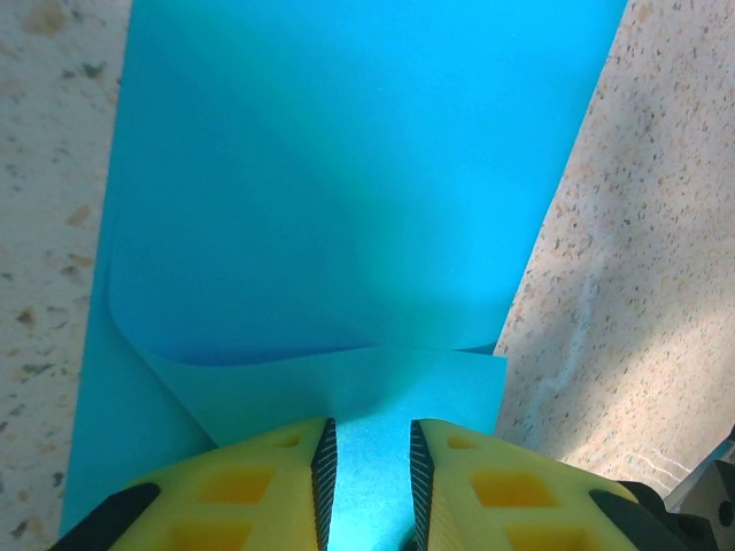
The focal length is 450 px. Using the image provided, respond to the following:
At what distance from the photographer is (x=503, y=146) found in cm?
10.0

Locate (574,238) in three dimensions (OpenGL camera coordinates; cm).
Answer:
(6.2, 1.1, -13.3)

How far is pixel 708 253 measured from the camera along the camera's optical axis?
0.707ft

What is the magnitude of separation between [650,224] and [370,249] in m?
0.130

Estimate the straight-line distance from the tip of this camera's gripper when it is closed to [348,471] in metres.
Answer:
0.015

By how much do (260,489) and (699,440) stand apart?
424 millimetres

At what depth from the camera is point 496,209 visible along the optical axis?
10.5 centimetres

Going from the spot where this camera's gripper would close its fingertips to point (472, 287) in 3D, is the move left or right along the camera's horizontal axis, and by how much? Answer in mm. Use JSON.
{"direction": "right", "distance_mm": 24}

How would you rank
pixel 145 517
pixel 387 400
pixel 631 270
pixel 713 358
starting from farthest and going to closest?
1. pixel 713 358
2. pixel 631 270
3. pixel 387 400
4. pixel 145 517

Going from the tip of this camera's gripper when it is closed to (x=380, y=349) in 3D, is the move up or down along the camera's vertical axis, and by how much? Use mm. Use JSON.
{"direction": "up", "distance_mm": 18}

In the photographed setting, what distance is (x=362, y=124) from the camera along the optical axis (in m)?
0.077

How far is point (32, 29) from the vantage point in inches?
1.88

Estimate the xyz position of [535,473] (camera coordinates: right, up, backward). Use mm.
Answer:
(25, -30, -67)

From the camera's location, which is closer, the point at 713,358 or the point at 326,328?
the point at 326,328

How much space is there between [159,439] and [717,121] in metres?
0.213

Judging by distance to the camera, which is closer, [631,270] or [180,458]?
[180,458]

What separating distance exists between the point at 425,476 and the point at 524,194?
0.070 m

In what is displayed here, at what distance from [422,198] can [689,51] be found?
11.6 centimetres

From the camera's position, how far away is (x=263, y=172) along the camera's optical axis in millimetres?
69

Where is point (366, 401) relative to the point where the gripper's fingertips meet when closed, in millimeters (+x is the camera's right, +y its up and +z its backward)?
(-1, 7, -5)

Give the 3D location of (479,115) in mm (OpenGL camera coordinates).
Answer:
(23, 33, -93)

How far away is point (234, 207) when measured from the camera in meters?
0.068

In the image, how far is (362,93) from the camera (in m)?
0.075

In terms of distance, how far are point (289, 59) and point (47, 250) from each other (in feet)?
0.138

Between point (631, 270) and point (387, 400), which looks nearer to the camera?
point (387, 400)

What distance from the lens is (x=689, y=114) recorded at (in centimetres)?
15.4

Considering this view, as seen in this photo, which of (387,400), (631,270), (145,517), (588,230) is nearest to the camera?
(145,517)
